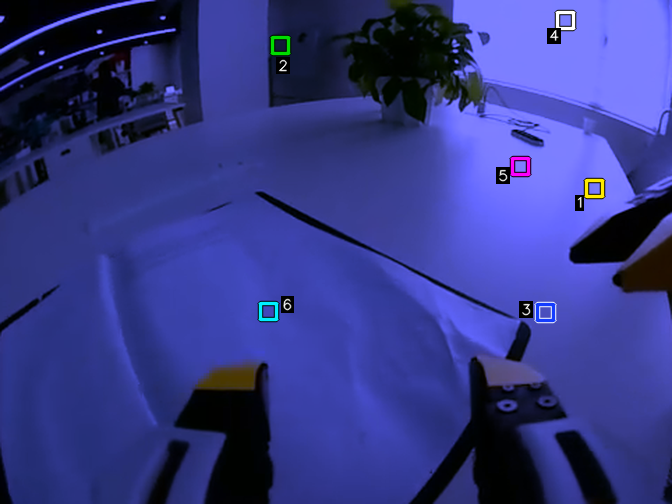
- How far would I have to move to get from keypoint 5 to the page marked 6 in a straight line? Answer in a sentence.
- They're about 49.6 cm apart.
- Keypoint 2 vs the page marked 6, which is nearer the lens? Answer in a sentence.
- The nearer one is the page marked 6.
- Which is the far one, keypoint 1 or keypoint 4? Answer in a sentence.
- I'd go with keypoint 4.
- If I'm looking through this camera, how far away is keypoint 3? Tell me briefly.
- Somewhere near 17.2 cm.
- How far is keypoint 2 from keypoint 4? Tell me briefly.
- Roughly 297.3 cm in a straight line.
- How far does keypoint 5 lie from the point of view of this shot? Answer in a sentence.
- Its depth is about 44.0 cm.
